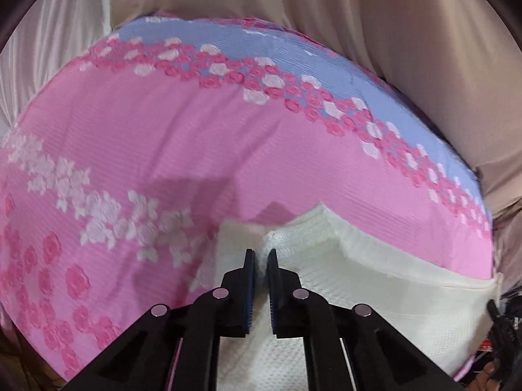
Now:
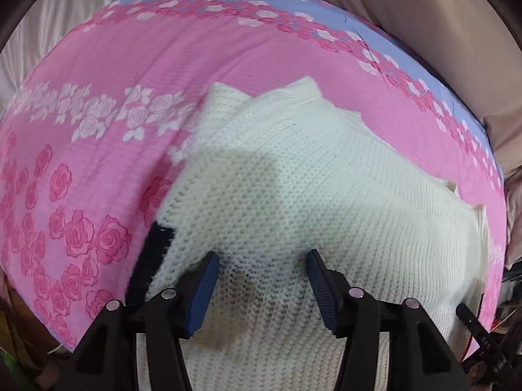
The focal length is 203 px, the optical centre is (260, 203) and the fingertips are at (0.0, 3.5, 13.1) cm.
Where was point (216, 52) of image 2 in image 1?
[222, 150]
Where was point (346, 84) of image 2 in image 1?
[349, 182]
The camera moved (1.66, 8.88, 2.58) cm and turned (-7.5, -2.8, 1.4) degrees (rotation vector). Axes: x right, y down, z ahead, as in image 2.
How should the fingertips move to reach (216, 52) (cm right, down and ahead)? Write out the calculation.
Match in image 1: (222, 150)
Lens distortion: too large to triangulate
Depth ~ 18.1 cm
Right of the camera ~ -5.1 cm
Down from the camera ~ -17.3 cm
Offset = (right, down, depth) - fingertips = (-5.1, -17.3, 18.1) - (0.0, 3.5, 13.1) = (-5.1, -20.8, 5.0) cm
Would closing now pinch that exact spot? no
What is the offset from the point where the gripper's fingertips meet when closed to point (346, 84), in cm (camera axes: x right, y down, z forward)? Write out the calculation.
Match in image 1: (349, 182)
Lens distortion: too large to triangulate
Depth ~ 20.5 cm
Right of the camera ~ 10.8 cm
Down from the camera ~ -14.8 cm
Offset = (right, down, depth) - fingertips = (10.8, -14.8, 20.5) - (0.0, 3.5, 13.1) = (10.8, -18.3, 7.4) cm
Would closing now pinch that exact spot? no
